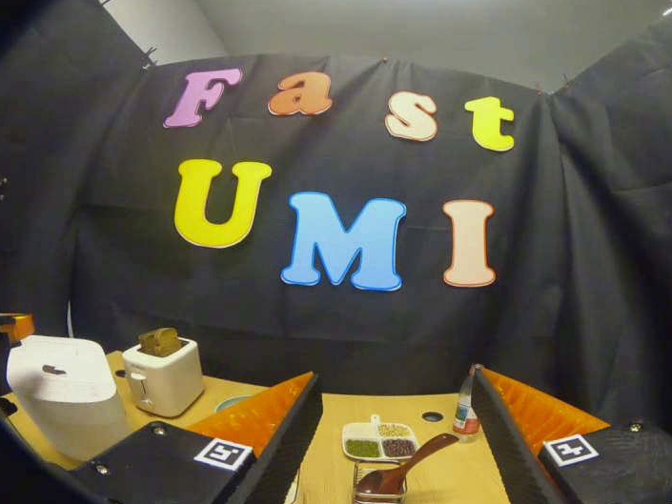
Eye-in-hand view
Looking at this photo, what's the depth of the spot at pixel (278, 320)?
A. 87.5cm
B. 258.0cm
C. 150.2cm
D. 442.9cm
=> A. 87.5cm
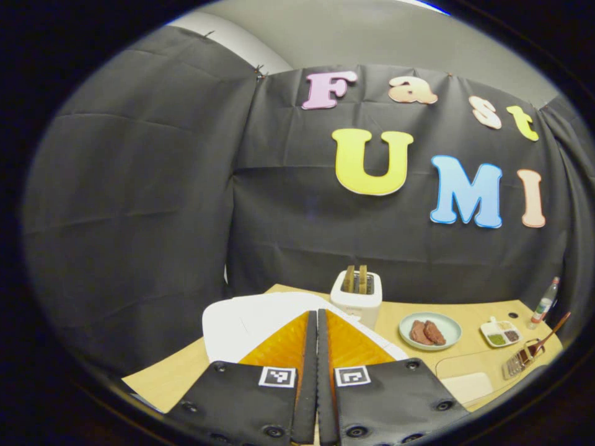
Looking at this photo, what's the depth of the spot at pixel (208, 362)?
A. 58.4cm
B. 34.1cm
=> B. 34.1cm
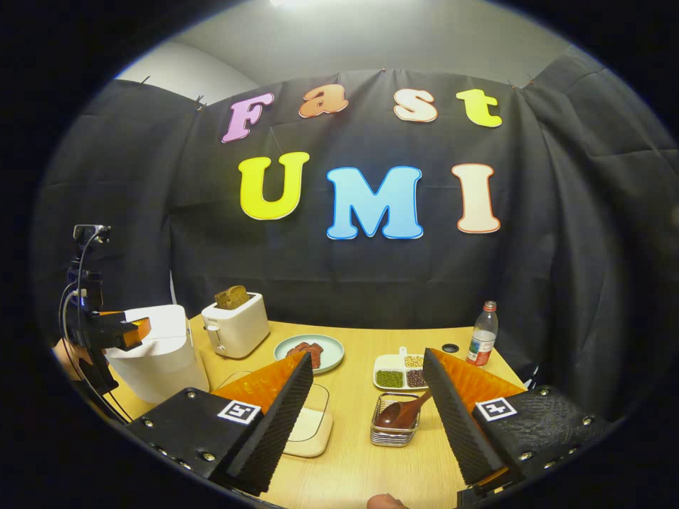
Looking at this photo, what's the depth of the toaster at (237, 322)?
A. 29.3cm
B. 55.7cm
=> B. 55.7cm
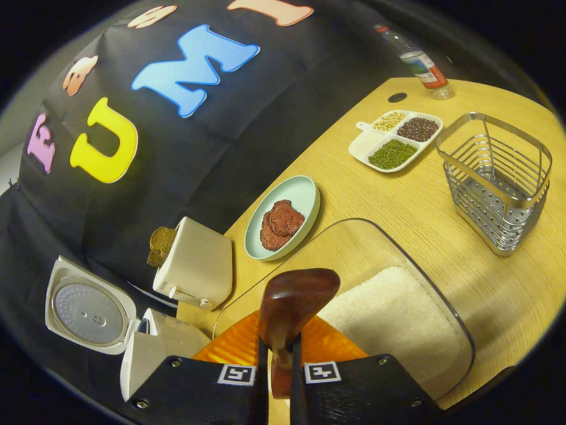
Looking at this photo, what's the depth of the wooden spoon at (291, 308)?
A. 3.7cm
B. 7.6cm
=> B. 7.6cm
